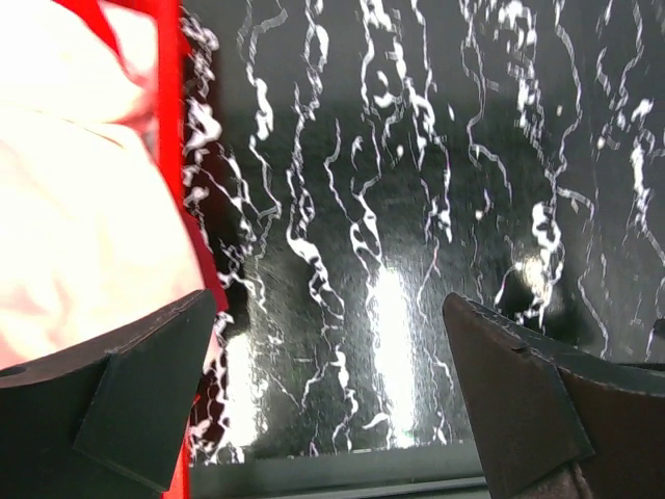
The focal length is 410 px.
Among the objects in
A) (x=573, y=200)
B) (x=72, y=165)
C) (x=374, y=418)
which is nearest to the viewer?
(x=72, y=165)

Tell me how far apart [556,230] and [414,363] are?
0.176 metres

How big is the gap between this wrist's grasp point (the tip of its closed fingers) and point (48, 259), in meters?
0.188

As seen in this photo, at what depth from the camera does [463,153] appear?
36.3cm

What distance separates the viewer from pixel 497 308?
0.355 meters

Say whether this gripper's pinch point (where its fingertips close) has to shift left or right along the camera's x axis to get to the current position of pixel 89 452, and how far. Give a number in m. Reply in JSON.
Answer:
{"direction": "left", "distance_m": 0.044}

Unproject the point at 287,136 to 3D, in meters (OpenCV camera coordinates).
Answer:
(-0.041, -0.102, 0.355)

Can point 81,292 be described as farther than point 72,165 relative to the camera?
No

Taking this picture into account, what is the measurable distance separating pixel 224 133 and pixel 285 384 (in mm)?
221

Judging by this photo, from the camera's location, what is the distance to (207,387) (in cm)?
33.7

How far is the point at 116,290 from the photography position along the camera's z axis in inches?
9.76

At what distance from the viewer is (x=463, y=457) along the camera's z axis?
0.346 metres

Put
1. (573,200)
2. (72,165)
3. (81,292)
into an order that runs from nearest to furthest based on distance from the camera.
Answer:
(81,292) < (72,165) < (573,200)

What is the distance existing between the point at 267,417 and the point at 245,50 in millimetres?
320

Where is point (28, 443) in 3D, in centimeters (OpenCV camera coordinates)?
(-4.6, 2.8, 6.0)

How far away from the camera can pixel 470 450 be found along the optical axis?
34.7cm

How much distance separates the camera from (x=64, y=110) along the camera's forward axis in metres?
0.273

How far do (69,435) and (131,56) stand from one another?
327 millimetres

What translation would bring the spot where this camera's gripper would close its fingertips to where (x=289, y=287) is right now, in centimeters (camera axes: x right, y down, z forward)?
(-3.6, 1.0, 19.7)

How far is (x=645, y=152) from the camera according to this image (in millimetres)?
372

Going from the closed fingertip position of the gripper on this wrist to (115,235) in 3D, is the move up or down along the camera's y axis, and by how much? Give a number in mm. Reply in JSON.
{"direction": "up", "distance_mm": 31}

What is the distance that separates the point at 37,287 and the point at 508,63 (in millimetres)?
409

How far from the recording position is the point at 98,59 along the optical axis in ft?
0.906

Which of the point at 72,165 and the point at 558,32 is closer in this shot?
the point at 72,165

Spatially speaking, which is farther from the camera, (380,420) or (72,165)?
(380,420)

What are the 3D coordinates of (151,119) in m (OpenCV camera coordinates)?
(-0.141, -0.103, 0.310)

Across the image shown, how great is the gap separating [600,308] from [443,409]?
0.169m
